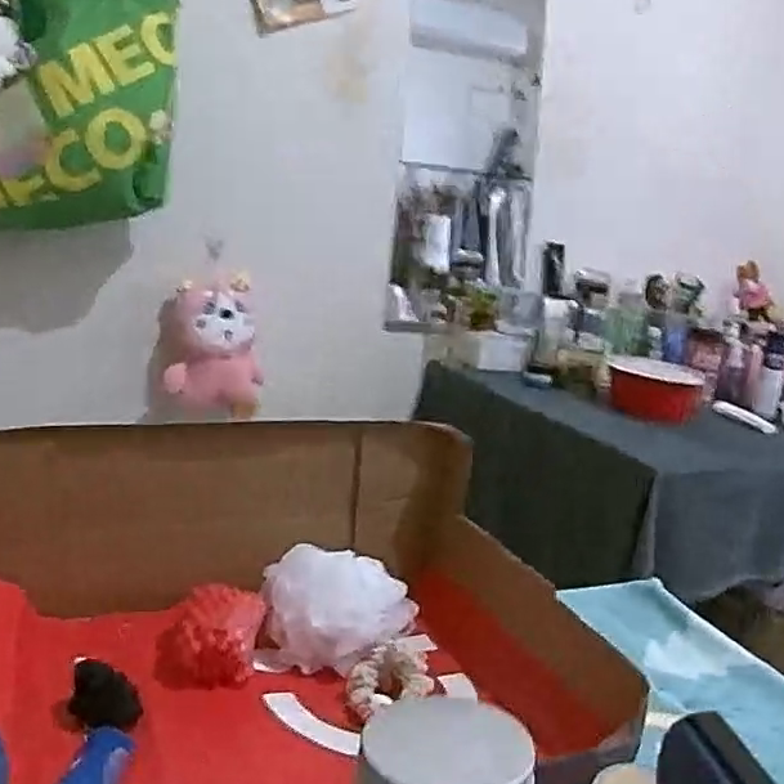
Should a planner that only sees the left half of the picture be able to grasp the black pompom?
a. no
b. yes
b. yes
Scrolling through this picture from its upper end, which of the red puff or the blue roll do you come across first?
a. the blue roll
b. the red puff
b. the red puff
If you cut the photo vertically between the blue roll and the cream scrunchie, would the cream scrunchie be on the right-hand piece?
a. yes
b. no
a. yes
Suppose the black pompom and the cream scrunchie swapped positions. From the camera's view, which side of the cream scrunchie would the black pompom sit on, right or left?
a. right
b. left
a. right
